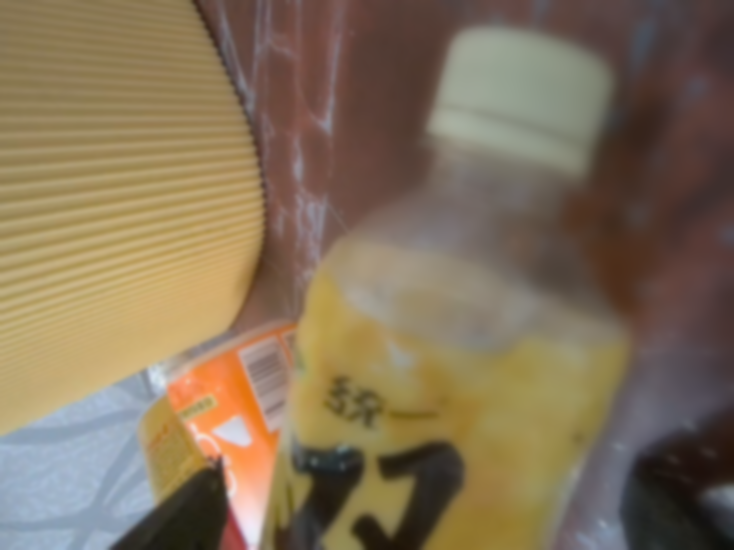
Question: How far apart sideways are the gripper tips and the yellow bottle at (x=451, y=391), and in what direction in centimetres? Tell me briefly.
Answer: 0.6 cm to the right, approximately.

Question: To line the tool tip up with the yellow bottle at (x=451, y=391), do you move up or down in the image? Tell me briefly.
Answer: Looks like up.

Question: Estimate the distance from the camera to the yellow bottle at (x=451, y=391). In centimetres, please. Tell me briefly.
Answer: 6.0 cm, roughly.

